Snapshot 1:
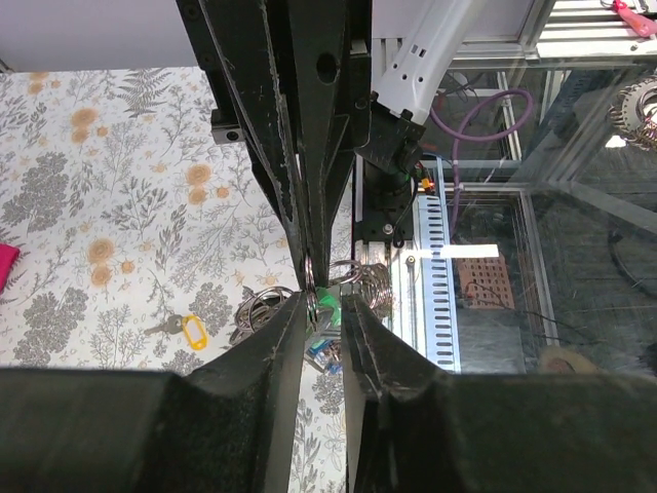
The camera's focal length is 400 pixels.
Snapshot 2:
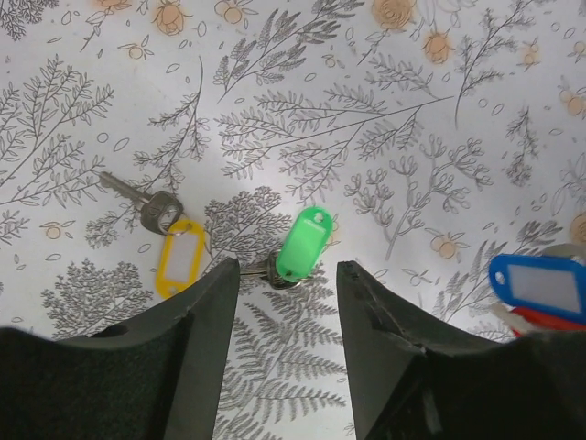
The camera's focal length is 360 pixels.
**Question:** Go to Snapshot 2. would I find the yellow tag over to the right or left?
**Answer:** left

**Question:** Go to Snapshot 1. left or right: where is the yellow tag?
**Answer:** left

